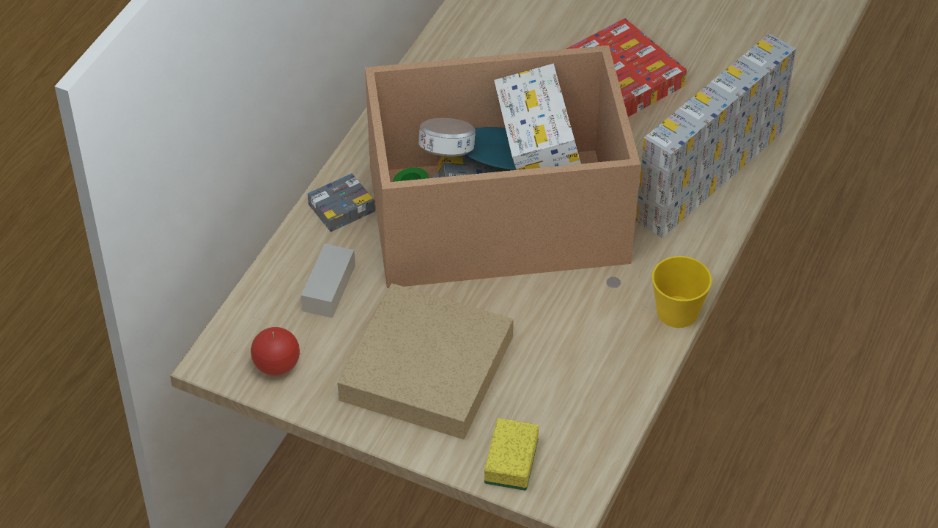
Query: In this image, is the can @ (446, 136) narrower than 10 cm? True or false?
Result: true
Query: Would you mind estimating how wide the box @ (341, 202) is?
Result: approx. 9 cm
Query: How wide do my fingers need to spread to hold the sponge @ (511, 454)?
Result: approx. 6 cm
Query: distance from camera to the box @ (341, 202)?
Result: approx. 308 cm
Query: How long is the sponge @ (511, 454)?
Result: approx. 10 cm
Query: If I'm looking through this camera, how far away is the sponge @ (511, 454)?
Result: approx. 275 cm
